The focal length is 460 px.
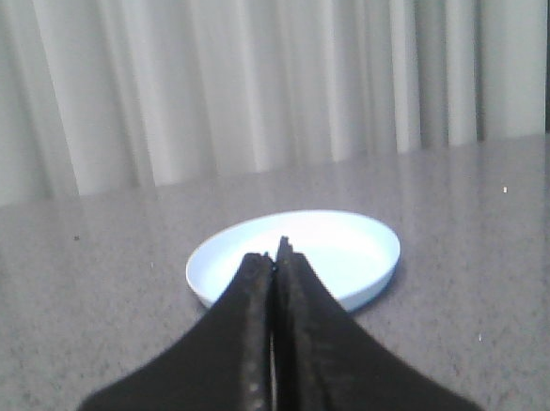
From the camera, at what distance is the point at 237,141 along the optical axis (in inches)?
29.94

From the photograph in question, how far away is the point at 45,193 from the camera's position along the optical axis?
0.795m

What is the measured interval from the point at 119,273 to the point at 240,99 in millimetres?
376

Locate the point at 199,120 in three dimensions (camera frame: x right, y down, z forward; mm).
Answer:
(-124, -140, 753)

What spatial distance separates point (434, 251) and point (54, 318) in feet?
1.075

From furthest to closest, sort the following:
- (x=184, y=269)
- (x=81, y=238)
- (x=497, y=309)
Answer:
(x=81, y=238) → (x=184, y=269) → (x=497, y=309)

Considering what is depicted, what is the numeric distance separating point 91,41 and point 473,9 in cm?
59.1

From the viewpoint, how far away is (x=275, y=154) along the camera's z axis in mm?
765

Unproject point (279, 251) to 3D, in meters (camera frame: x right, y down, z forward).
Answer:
(0.001, 0.013, 0.130)

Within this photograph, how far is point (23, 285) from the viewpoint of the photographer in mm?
462

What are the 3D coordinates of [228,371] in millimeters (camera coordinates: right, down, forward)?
(-7, 24, 68)

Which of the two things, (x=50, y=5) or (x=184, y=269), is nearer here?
(x=184, y=269)

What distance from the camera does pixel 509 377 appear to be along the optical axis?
0.848 feet

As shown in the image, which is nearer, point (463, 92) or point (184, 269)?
point (184, 269)

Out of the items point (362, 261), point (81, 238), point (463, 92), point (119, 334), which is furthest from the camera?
point (463, 92)

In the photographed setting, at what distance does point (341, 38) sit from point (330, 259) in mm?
418

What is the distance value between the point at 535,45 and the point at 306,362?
2.630ft

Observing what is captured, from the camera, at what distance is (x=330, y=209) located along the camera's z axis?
1.813ft

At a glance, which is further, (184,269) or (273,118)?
(273,118)

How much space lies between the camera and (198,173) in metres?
0.775

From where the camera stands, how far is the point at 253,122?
2.428 feet

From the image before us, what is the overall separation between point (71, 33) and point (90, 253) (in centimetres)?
37.3

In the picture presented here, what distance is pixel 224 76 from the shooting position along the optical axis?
0.724 meters
